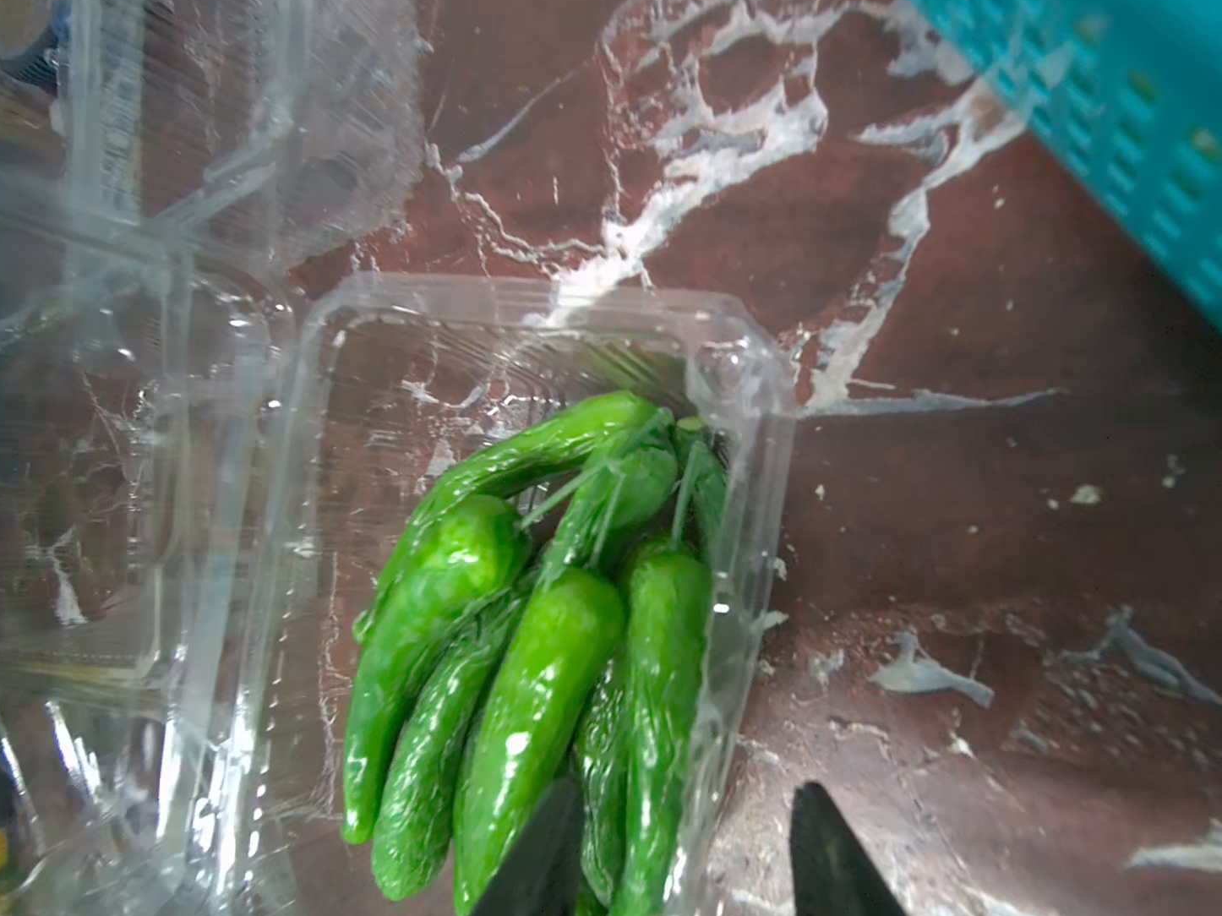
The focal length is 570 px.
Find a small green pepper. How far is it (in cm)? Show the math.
Position in the image: (573, 623)
Edges: (455, 871), (596, 575)
Span in the image = sqrt((596 - 455)^2 + (871 - 575)^2) = 328 px
Real span: about 7.2 cm
Depth = focal length * real span / span in the image = 570 * 7.2 / 328 = 12.5 cm
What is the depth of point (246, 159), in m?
0.264
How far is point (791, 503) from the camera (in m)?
0.150
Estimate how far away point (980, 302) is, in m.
0.134
